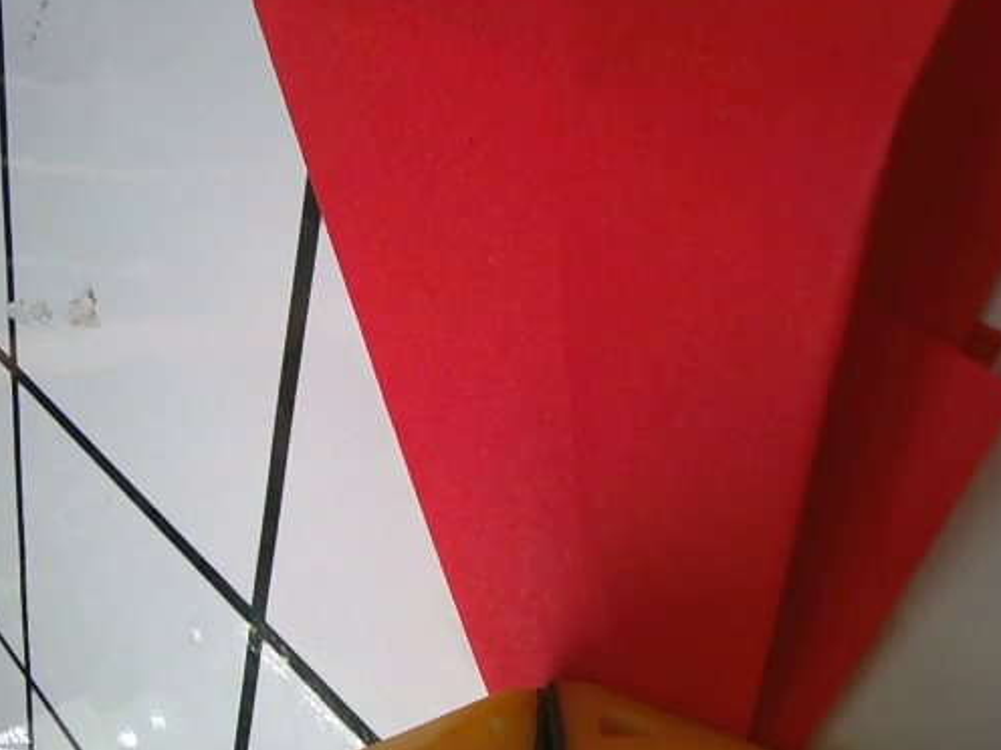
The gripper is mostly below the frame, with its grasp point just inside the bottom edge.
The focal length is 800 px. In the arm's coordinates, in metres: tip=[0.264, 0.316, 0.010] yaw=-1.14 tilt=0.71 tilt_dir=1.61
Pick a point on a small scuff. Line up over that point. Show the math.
Small scuff: pixel (81, 311)
Going straight down, the gripper lands at: (555, 728)
Error right in the picture ≈ -0.115 m
Error up in the picture ≈ 0.047 m
Picture right, in the arm's axes = (cos(yaw), sin(yaw)) = (cos(-1.14), sin(-1.14)) = (0.418, -0.909)
Picture up, in the arm's axes = (-sin(yaw), cos(yaw)) = (0.909, 0.418)
Move = error right × picture right + error up × picture up = -0.115 × (0.418, -0.909) + 0.047 × (0.909, 0.418) = (-0.005, 0.124) m
New position = tip + move = (0.264, 0.316) + (-0.005, 0.124) = (0.259, 0.440) m
Distance to move = √((-0.005)² + 0.124²) = 0.124 m
Lined up already (within 0.02 m)? 0.124 ≥ 0.02, so no
